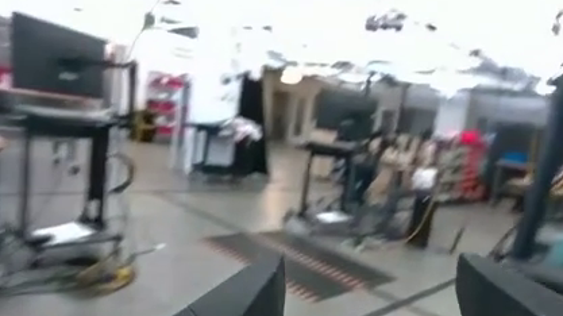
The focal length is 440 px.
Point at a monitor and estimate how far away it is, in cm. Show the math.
Location: (51, 47)
Opposite edges: (52, 91), (60, 26)
Size in the image = sqrt((60 - 52)^2 + (91 - 26)^2) = 65 px
Actual size: about 39.4 cm
Depth = focal length * actual size / size in the image = 440 * 39.4 / 65 = 266.7 cm
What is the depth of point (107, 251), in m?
2.92
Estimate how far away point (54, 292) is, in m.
2.39
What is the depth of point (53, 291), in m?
2.39
